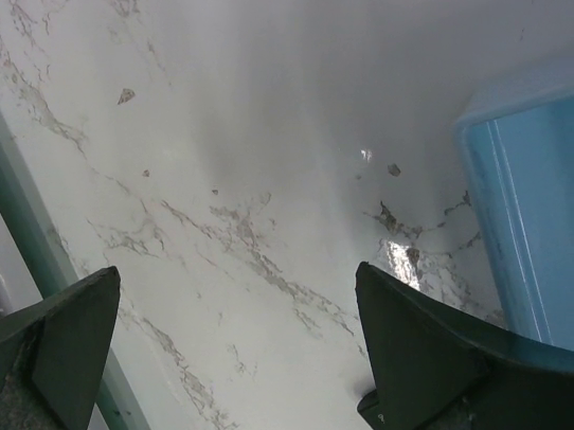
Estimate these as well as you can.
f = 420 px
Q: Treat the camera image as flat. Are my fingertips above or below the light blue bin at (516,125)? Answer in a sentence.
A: The fingertips appear below the light blue bin at (516,125) in the camera image.
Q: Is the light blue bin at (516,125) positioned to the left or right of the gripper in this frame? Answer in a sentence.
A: With the gripper as reference, the light blue bin at (516,125) sits to the right.
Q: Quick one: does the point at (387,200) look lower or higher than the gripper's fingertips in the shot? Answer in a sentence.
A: In the shot, the point at (387,200) appears higher than the gripper's fingertips.
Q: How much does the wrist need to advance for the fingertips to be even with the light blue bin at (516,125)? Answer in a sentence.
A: In the gripper's forward direction, the gap from the tips to the light blue bin at (516,125) measures 25 mm.
